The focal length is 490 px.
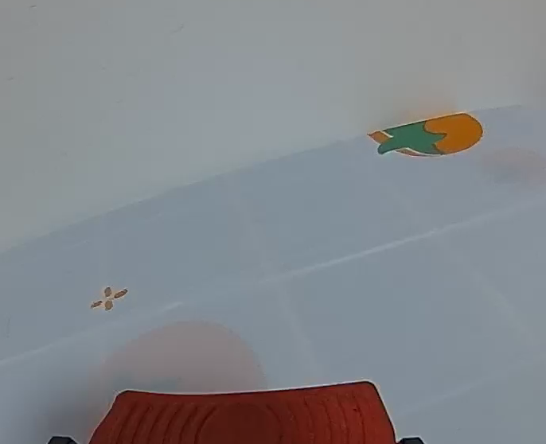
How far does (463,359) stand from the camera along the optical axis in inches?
6.92

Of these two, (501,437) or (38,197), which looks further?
(38,197)

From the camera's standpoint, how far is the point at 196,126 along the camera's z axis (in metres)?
0.320

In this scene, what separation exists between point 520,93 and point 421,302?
281 millimetres

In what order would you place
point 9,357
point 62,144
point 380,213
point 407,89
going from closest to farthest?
point 9,357 → point 380,213 → point 62,144 → point 407,89

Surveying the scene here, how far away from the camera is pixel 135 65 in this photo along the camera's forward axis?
28.6cm

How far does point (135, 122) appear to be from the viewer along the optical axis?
30.4cm

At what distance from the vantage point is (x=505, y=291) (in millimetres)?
201

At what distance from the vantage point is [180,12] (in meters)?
0.278

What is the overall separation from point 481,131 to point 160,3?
0.770ft

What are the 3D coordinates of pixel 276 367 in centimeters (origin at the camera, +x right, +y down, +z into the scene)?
(0.2, 5.8, 18.9)

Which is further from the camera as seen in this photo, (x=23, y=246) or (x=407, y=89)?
(x=407, y=89)

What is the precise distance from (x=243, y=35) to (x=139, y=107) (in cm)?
8.0

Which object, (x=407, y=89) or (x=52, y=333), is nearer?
(x=52, y=333)

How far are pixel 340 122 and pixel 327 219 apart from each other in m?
0.109

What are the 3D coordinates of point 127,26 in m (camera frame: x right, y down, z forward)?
(-0.084, -0.122, 0.272)

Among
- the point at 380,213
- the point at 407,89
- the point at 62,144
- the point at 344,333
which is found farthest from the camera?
the point at 407,89

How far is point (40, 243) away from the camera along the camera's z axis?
12.31 inches

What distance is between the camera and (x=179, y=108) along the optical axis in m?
0.310

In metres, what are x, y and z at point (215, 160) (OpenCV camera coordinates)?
(-0.039, -0.043, 0.337)

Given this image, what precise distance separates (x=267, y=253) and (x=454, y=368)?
0.380 ft

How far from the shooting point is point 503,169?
11.36 inches

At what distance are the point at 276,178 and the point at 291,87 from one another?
0.213ft
